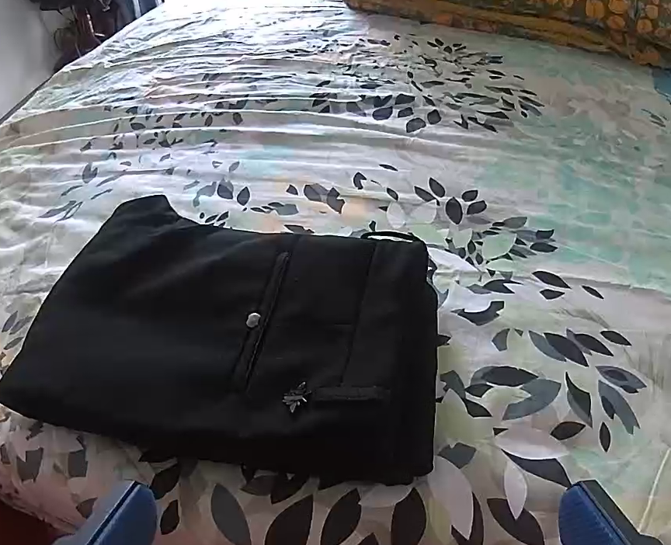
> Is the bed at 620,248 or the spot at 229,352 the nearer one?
The spot at 229,352.
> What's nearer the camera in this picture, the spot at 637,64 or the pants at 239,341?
The pants at 239,341.
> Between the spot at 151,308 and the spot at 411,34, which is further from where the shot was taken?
The spot at 411,34.
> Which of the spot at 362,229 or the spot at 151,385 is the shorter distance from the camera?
The spot at 151,385.
